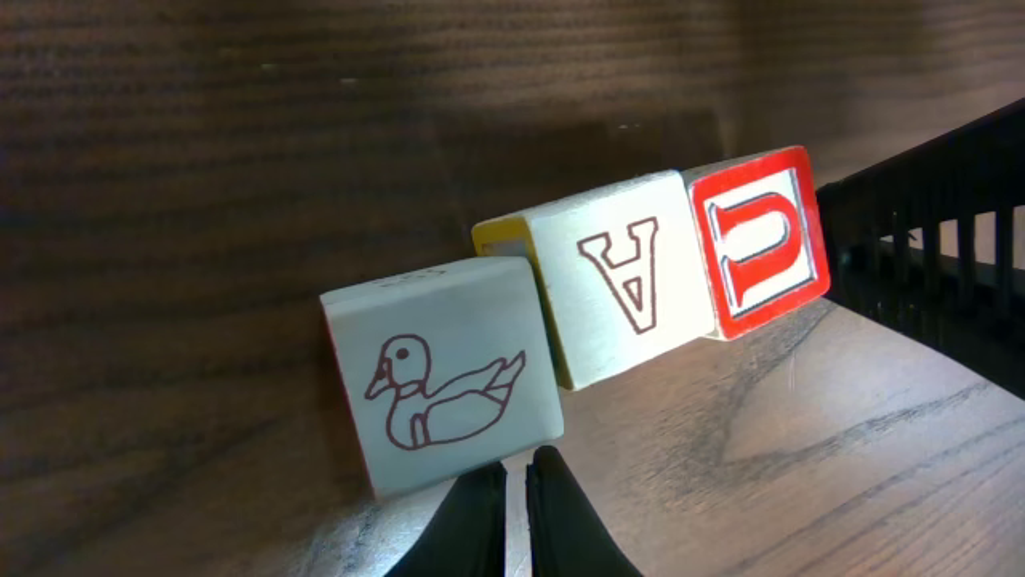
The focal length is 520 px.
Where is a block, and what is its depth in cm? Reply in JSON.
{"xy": [436, 327], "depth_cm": 7.3}
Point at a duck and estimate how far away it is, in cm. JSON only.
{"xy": [439, 414], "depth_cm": 7.4}
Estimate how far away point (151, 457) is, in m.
0.086
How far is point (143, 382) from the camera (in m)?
0.086
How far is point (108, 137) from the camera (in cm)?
8.2
